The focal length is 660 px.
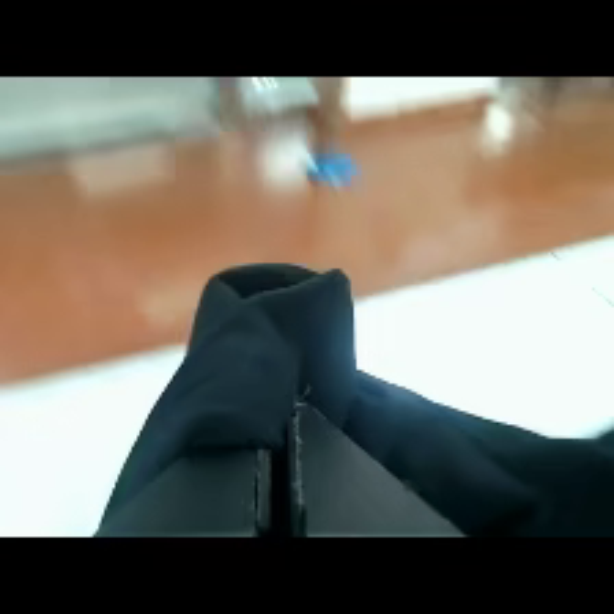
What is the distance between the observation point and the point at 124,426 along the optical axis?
2.747ft

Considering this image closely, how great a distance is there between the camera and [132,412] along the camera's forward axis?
0.854m
